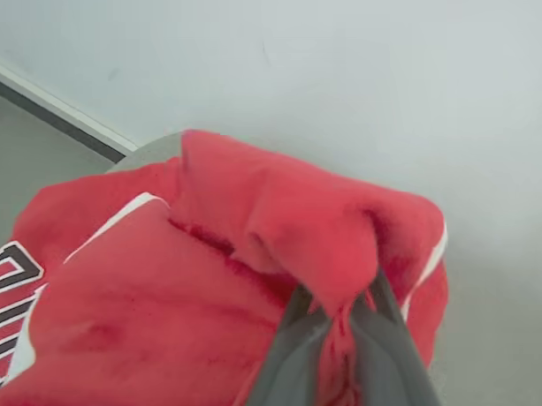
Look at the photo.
Prompt: How far is the spot at (477, 356) from me, looking through this camera?
Response: 35.9 cm

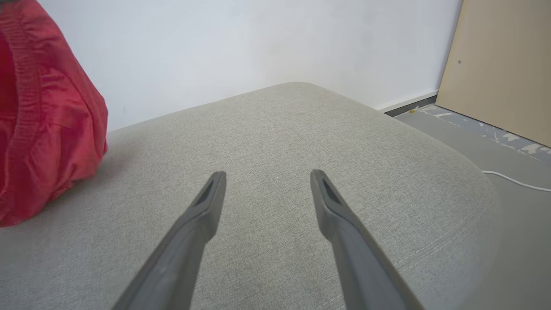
Prompt: How far is the garment at (47, 129) from me, looking through this camera?
Response: 21.6 cm

